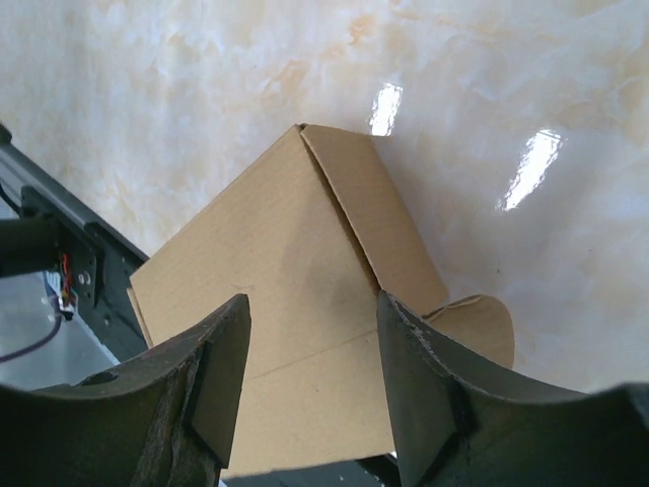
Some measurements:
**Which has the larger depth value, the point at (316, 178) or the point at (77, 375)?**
point at (77, 375)

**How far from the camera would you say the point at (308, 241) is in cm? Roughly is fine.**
17

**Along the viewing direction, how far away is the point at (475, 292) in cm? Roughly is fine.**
18

